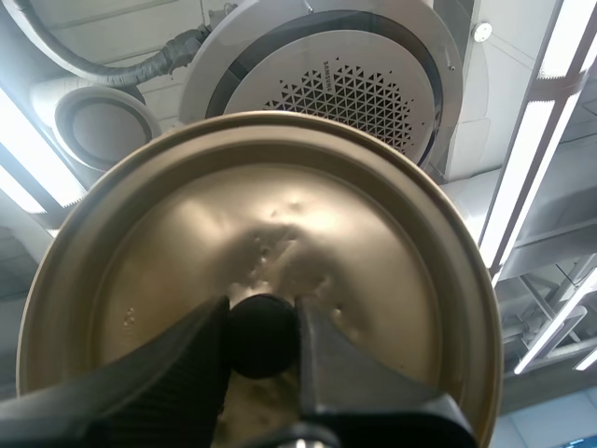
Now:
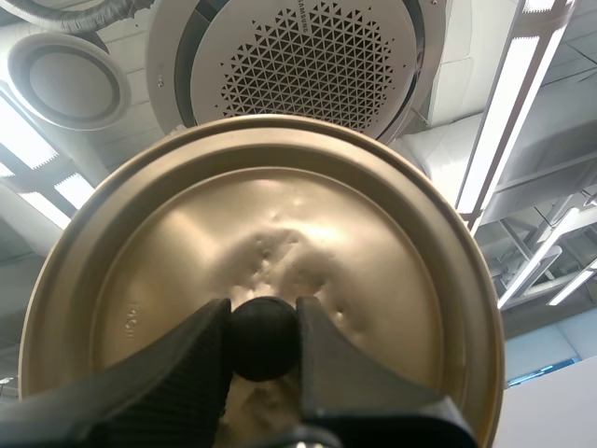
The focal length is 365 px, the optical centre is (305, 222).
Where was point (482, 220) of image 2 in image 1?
[501, 276]
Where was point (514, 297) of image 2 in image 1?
[537, 358]
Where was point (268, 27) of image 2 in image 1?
[294, 86]
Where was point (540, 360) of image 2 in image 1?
[568, 432]
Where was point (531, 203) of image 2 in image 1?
[552, 259]
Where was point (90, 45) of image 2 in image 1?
[129, 97]
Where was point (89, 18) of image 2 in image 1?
[131, 73]
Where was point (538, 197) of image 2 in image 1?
[560, 254]
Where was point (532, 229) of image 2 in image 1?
[553, 286]
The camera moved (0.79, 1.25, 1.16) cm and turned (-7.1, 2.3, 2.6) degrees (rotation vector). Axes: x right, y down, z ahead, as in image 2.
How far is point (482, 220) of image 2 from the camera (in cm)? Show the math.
Match in image 1: (501, 276)
Lens distortion: small
Corrected for the turn = (501, 276) rotated by (7.1, -2.3, -2.6) degrees = (482, 221)
Disparity in y = 221 − 220 = 1 px, too small to triangulate
Depth by eye ≈ 270.7 cm
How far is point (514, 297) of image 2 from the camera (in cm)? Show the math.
Match in image 1: (537, 358)
Lens distortion: small
Corrected for the turn = (537, 358) rotated by (7.1, -2.3, -2.6) degrees = (514, 296)
Disparity in y = 296 − 297 = -1 px, too small to triangulate
Depth by eye ≈ 479.0 cm
